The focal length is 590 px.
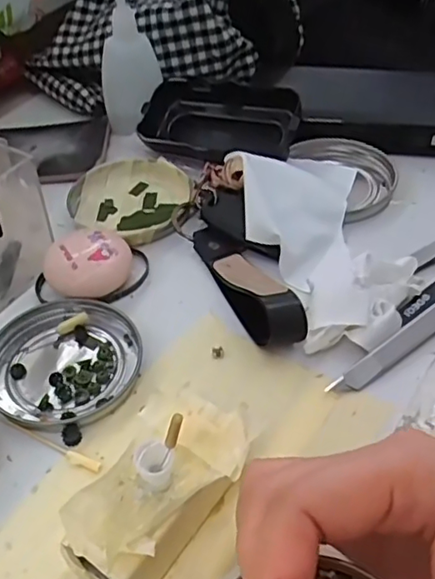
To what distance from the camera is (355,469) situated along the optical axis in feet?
0.534

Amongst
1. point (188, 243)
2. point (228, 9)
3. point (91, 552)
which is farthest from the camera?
point (228, 9)

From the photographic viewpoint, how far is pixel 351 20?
508 mm

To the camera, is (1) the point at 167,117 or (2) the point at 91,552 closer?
(2) the point at 91,552

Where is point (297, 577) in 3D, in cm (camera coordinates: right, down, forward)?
(2.1, 7.4, 14.5)

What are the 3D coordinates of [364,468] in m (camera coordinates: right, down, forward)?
(0.041, 0.050, 0.162)

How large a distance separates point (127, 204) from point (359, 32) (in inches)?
10.38

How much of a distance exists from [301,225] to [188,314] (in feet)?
0.287

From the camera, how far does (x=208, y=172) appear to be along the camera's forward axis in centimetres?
37.0

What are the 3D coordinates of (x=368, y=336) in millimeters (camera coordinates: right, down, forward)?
(73, 24, 291)

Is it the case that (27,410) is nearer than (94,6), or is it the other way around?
(27,410)

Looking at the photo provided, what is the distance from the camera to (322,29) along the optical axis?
513 mm

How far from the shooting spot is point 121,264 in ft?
1.068

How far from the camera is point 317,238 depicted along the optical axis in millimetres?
352

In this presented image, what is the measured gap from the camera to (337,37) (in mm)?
520

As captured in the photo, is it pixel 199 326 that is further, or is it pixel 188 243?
pixel 188 243

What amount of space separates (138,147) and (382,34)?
9.40 inches

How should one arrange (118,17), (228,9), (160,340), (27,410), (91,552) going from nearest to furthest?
(91,552), (27,410), (160,340), (118,17), (228,9)

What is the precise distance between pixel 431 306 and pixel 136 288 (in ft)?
0.520

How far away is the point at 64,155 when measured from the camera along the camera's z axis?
42.4 centimetres

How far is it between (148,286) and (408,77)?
0.829 ft

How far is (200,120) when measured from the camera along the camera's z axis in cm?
44.1

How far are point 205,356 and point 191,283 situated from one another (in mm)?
55
